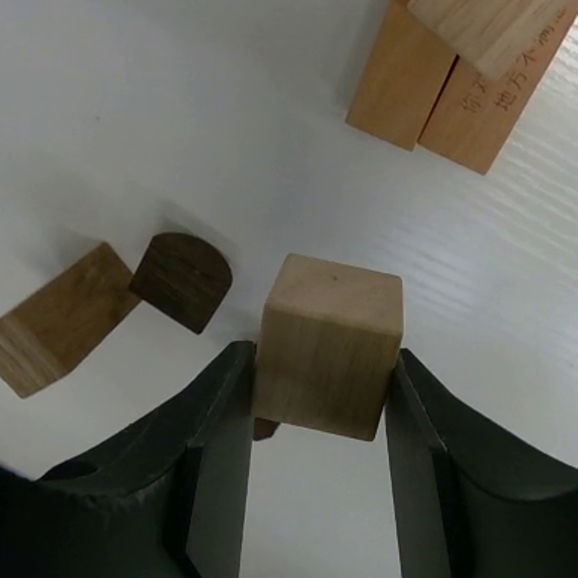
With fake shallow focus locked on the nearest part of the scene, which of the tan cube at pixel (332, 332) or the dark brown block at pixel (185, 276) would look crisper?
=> the tan cube
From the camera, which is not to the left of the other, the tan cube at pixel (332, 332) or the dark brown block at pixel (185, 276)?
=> the tan cube
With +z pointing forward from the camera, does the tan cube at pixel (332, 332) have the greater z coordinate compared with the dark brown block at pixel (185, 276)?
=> no
